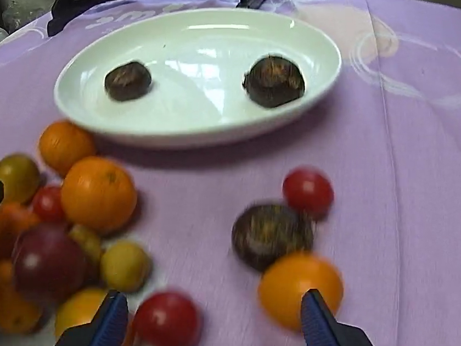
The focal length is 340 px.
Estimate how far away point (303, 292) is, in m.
0.135
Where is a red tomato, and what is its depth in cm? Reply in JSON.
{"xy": [166, 319], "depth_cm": 13.8}
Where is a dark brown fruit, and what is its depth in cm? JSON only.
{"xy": [269, 230], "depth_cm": 16.6}
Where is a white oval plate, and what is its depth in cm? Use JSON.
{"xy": [196, 54], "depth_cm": 32.6}
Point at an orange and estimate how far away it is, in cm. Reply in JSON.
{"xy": [300, 272], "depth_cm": 13.9}
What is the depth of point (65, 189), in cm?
18.1
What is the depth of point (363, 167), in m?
0.213
